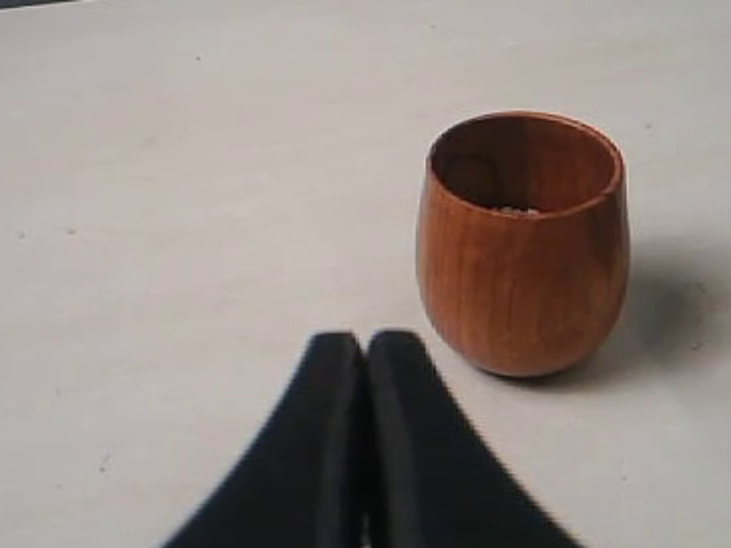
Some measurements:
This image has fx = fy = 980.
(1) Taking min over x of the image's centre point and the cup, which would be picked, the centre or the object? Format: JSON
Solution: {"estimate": "the centre"}
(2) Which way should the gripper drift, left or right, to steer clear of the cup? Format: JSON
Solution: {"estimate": "left"}
